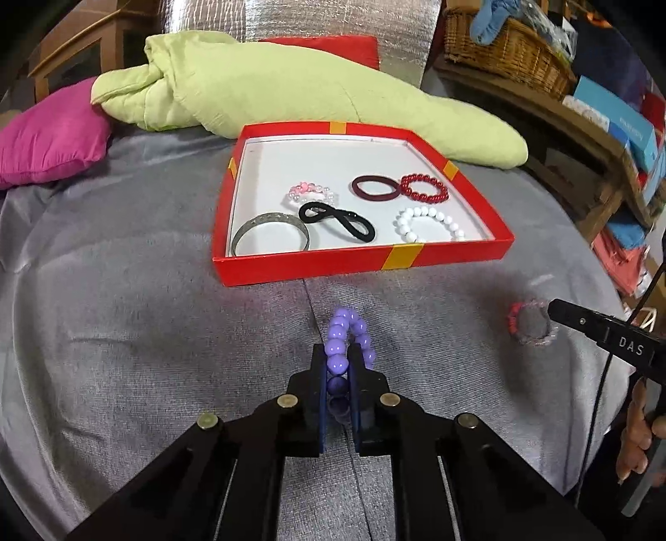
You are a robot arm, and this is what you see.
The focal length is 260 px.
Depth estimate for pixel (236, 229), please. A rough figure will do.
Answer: ~205 millimetres
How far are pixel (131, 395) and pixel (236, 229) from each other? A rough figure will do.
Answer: ~156 millimetres
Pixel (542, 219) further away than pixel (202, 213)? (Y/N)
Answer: Y
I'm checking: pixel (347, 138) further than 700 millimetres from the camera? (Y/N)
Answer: N
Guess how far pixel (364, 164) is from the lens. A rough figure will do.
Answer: ~293 millimetres
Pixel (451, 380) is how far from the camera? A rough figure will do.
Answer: ~142 millimetres
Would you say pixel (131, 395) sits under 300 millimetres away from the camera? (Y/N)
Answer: Y
